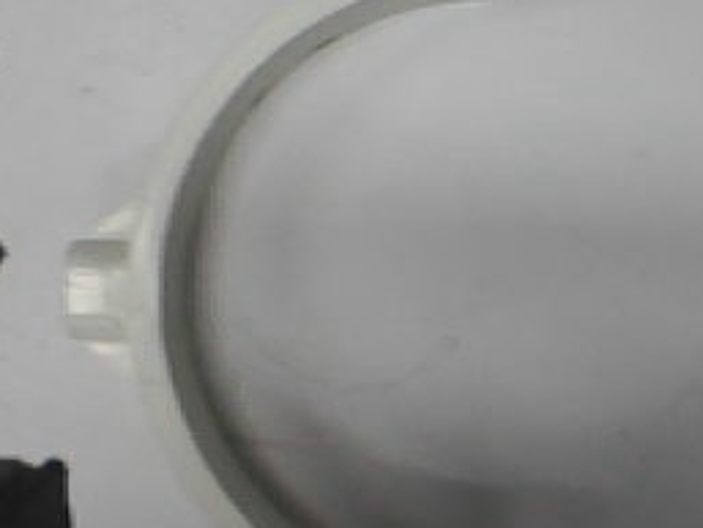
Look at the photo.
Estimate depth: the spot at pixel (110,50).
About 253 mm.

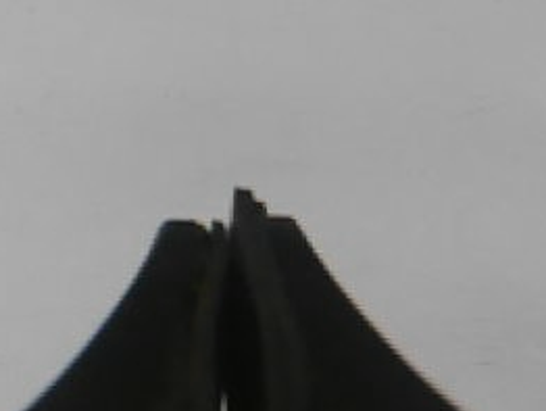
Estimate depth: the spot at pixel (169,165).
About 379 mm.

